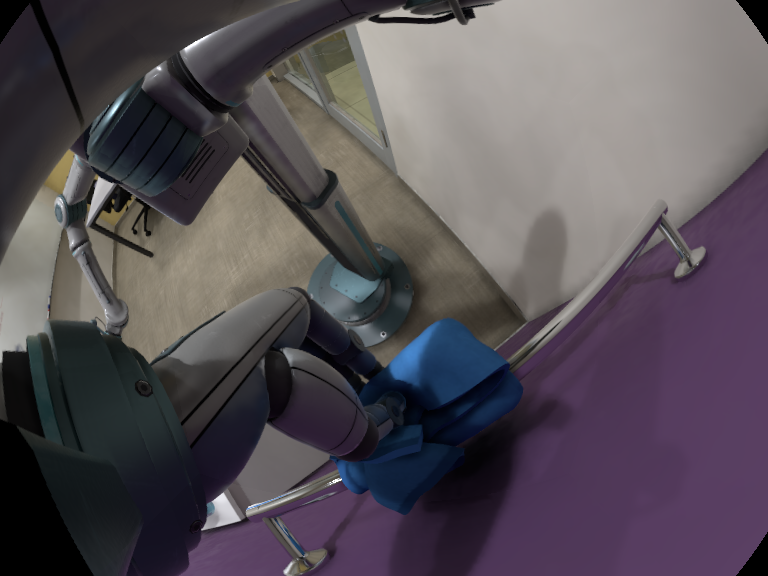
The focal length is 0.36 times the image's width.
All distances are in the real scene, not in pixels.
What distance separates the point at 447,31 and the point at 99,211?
2397 millimetres

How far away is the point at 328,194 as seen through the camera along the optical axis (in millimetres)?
618

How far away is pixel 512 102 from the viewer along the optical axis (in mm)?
426

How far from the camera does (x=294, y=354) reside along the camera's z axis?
82 mm

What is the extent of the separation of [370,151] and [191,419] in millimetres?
1810

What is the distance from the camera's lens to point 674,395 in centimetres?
7.7

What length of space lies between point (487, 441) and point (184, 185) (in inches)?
18.93

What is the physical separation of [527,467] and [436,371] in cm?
10.5

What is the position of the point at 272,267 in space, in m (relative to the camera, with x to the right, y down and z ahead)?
(-0.652, -0.120, 1.511)

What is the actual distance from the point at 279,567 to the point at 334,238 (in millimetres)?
767

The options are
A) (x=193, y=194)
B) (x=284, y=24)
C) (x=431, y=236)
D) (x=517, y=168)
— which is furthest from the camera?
(x=431, y=236)

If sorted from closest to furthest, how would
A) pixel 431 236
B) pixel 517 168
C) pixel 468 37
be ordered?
pixel 468 37
pixel 517 168
pixel 431 236

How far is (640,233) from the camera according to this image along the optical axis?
0.522ft

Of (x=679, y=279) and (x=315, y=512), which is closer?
(x=679, y=279)

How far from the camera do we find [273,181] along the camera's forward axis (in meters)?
0.576

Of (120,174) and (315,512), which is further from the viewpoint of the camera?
(315,512)

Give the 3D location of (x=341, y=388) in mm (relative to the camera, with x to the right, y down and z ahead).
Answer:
(-14, 34, 87)

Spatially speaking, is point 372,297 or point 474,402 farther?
point 372,297

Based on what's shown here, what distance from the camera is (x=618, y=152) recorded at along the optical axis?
28.7cm

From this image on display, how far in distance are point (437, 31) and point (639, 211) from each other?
0.556m

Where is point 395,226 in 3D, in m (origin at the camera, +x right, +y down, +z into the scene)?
(0.061, -0.324, 1.421)

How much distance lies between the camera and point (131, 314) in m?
1.753

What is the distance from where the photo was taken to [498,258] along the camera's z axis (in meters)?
1.011
